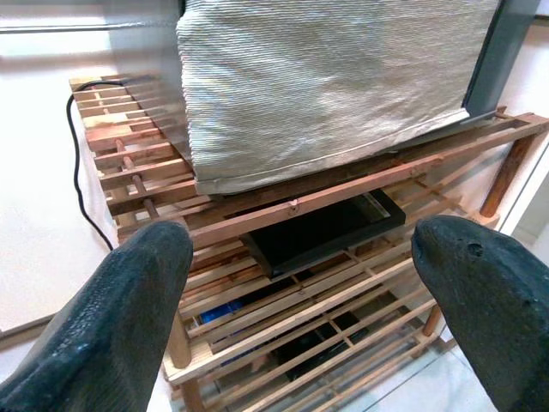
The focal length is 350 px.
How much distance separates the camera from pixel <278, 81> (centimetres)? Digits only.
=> 25.0
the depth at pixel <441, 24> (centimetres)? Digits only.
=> 30.6
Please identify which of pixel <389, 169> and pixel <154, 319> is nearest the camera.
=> pixel <154, 319>
